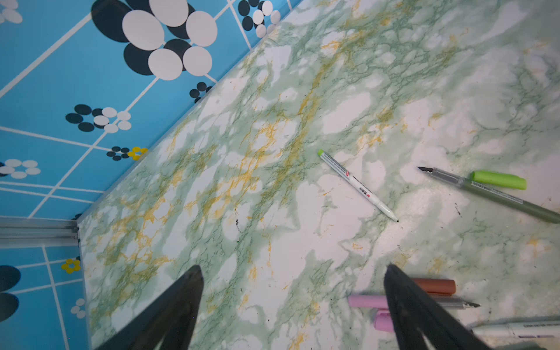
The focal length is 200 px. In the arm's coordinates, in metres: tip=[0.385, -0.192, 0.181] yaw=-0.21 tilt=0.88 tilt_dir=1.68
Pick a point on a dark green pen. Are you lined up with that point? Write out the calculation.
Dark green pen: pixel (475, 187)
Spot straight below the gripper: (338, 252)
Error right in the image ~ 0.151 m
Error up in the image ~ 0.063 m
Image right, in the arm's axes = (cos(yaw), sin(yaw)) = (cos(-0.21), sin(-0.21)) = (0.978, -0.208)
Image up, in the arm's axes = (-sin(yaw), cos(yaw)) = (0.208, 0.978)
Move = error right * image right + error up * image up = 0.151 * (0.978, -0.208) + 0.063 * (0.208, 0.978) = (0.161, 0.030) m
Target = tip + move = (0.385, -0.192) + (0.161, 0.030) = (0.546, -0.162) m
Length of the move = sqrt(0.161**2 + 0.030**2) = 0.164 m
Lined up (within 0.02 m)? 0.164 >= 0.02, so no
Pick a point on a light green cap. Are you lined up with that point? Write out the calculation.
Light green cap: pixel (504, 180)
Spot straight below the gripper: (338, 252)
Error right in the image ~ 0.178 m
Error up in the image ~ 0.068 m
Image right, in the arm's axes = (cos(yaw), sin(yaw)) = (cos(-0.21), sin(-0.21)) = (0.978, -0.208)
Image up, in the arm's axes = (-sin(yaw), cos(yaw)) = (0.208, 0.978)
Move = error right * image right + error up * image up = 0.178 * (0.978, -0.208) + 0.068 * (0.208, 0.978) = (0.188, 0.029) m
Target = tip + move = (0.385, -0.192) + (0.188, 0.029) = (0.573, -0.163) m
Length of the move = sqrt(0.188**2 + 0.029**2) = 0.190 m
Lined up (within 0.02 m)? 0.190 >= 0.02, so no
